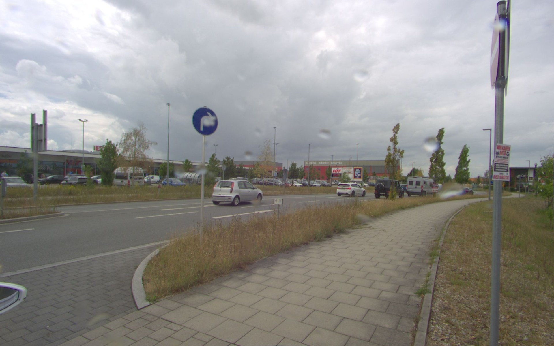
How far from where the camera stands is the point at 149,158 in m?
26.5

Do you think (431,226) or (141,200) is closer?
(431,226)

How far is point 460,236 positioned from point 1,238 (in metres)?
11.9

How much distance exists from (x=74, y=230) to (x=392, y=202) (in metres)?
16.5

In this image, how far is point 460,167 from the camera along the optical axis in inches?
1469

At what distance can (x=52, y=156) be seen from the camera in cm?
6237

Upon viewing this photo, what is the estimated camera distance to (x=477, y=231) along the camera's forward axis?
8.85 meters

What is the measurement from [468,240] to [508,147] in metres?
6.05

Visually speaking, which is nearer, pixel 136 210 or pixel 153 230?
pixel 153 230

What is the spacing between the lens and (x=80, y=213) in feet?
37.2

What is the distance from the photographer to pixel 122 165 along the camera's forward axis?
24816mm

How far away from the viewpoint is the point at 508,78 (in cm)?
240

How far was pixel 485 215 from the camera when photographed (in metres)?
14.3

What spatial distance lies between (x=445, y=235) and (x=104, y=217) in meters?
11.4

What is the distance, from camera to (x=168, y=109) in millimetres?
5824

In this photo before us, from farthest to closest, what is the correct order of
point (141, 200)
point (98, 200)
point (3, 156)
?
1. point (3, 156)
2. point (141, 200)
3. point (98, 200)

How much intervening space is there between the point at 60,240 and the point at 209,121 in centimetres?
471

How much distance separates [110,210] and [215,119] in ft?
29.7

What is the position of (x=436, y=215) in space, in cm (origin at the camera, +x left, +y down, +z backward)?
(-753, 171, -1339)

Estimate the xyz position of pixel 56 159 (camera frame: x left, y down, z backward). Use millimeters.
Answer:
(49151, -4078, -62899)

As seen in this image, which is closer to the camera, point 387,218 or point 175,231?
point 175,231

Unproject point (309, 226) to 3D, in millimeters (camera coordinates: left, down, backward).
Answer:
(-907, 1299, -7914)

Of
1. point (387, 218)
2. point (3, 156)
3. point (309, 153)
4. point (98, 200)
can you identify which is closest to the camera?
point (387, 218)
